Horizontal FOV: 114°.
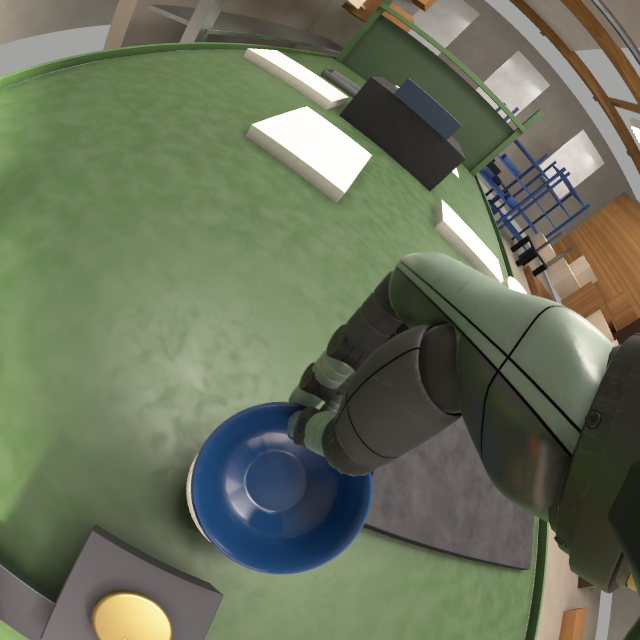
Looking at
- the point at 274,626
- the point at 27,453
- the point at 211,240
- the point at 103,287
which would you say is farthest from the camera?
the point at 211,240

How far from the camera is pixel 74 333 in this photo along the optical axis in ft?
1.008

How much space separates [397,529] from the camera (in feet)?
1.294

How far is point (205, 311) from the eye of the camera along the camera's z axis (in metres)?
0.432

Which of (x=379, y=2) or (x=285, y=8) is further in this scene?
(x=285, y=8)

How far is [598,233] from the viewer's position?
6.343m

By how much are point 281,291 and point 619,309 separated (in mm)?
5784

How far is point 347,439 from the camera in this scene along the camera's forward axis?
0.111m

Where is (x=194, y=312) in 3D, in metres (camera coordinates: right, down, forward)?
(-0.173, -0.010, 0.421)

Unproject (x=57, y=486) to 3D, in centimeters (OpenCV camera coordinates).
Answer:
(-27.0, 17.1, 22.1)

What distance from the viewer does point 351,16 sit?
269.7cm

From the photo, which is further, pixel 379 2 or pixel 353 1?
pixel 379 2

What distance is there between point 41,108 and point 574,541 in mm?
880

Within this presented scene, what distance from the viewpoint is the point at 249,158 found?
67.9 cm

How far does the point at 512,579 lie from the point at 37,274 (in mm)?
1086

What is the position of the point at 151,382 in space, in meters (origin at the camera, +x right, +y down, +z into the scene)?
(-0.200, 0.074, 0.342)

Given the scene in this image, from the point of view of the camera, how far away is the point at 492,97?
2103 mm

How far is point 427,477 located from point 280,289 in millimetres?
405

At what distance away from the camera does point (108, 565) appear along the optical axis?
0.551ft

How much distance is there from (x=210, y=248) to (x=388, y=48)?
118.62 inches

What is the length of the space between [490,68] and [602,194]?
19.519ft

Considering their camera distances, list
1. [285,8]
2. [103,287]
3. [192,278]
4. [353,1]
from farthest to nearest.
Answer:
1. [285,8]
2. [353,1]
3. [192,278]
4. [103,287]

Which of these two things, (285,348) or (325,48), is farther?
(325,48)
